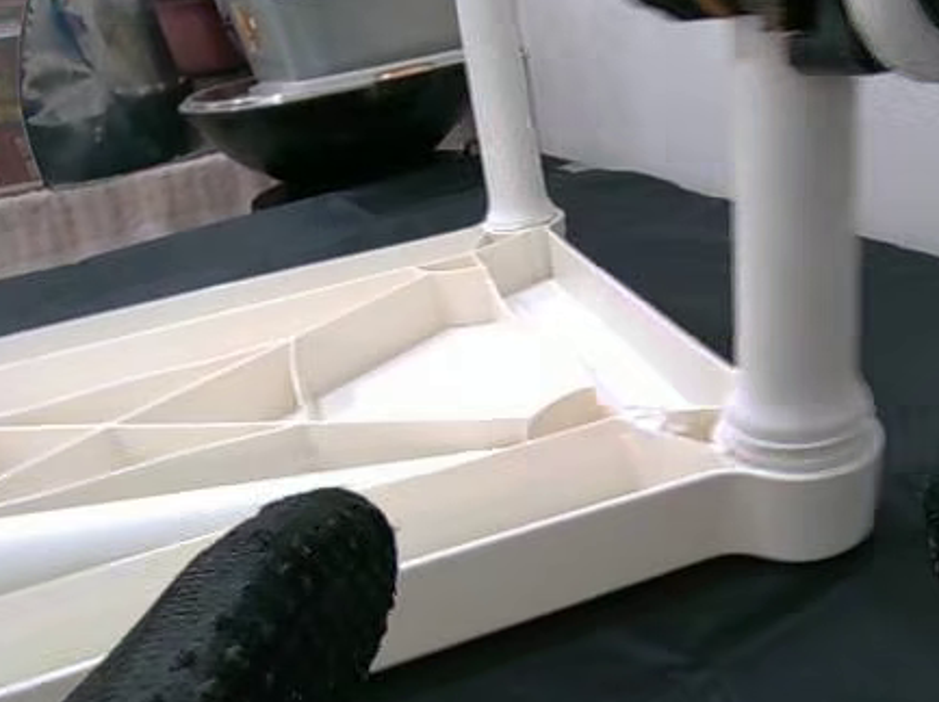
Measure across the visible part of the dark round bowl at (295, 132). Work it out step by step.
Actual span ≈ 27.0 cm
Edge pixels: (207, 139), (455, 122)
Span in the image = √((455 − 207)² + (139 − 122)²) = 249 px
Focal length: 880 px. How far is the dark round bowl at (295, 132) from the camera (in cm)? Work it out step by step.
Distance from the camera = focal length × actual span / span in the image = 880 × 27.0 / 249 = 95.4 cm
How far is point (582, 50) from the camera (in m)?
0.858
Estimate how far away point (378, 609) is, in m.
0.096
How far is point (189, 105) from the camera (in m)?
0.954
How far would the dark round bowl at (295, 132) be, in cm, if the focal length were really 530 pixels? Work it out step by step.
Distance from the camera = focal length × actual span / span in the image = 530 × 27.0 / 249 = 57.5 cm
